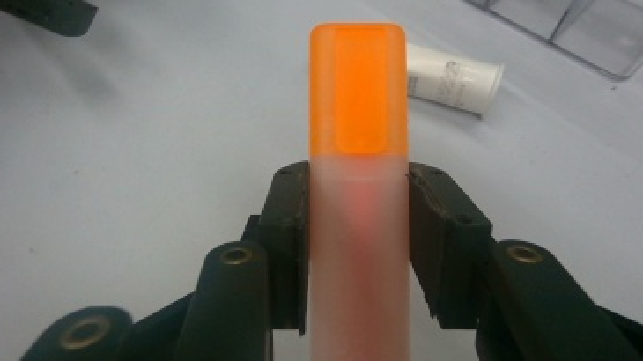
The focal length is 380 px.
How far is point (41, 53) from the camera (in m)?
0.241
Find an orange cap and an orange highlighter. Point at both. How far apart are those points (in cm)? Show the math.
Orange cap: pixel (358, 51), depth ≈ 8.6 cm
Orange highlighter: pixel (358, 309), depth ≈ 8.3 cm
Gap in the image plane ≈ 5.7 cm
Depth gap = 8.6 - 8.3 = 0.3 cm
Straight-line distance = sqrt(gap in the image plane^2 + depth gap^2) = sqrt(5.7^2 + 0.3^2) = 5.7 cm
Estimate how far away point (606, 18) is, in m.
0.210
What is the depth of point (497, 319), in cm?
6.4
